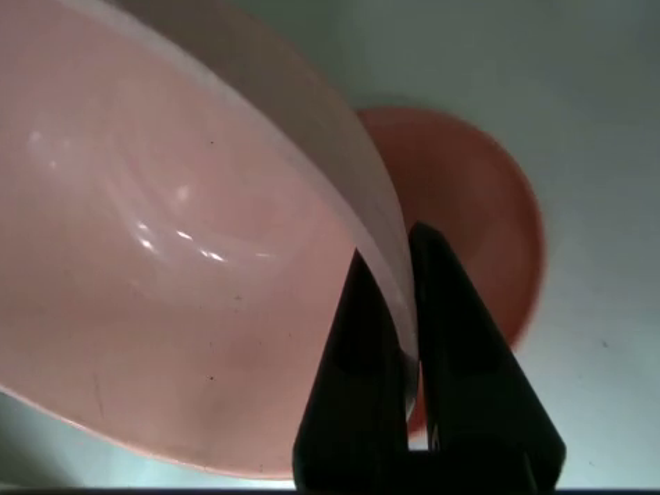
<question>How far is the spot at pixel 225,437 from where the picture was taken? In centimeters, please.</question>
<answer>15.4</answer>
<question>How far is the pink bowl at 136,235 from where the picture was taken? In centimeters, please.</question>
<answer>16.5</answer>
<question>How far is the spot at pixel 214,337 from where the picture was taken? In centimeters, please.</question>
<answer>16.7</answer>
